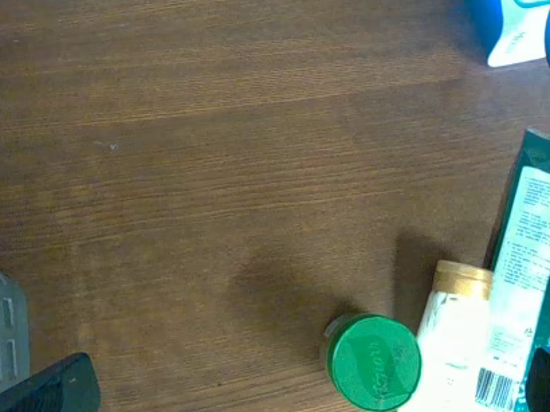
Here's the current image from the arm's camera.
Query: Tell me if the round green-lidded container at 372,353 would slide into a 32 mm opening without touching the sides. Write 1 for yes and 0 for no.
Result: 0
